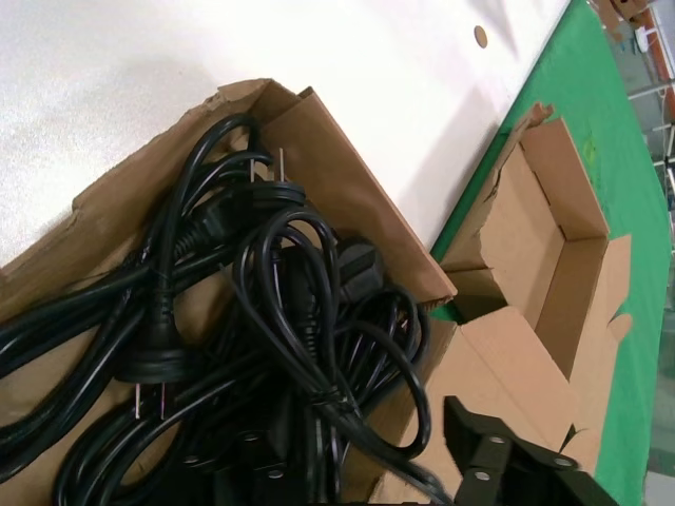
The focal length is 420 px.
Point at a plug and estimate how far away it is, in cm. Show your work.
Pixel: (360, 258)
Endpoints: (359, 237), (363, 297)
Size in pixels = sqrt((363 - 359)^2 + (297 - 237)^2) = 60 px
Real size ≈ 3.8 cm
Distance = focal length * real size / size in pixels = 420 * 3.8 / 60 = 26.6 cm
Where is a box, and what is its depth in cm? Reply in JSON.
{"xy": [92, 239], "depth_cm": 18.2}
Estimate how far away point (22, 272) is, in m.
0.15
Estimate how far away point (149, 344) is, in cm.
18.1
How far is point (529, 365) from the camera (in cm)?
33.5
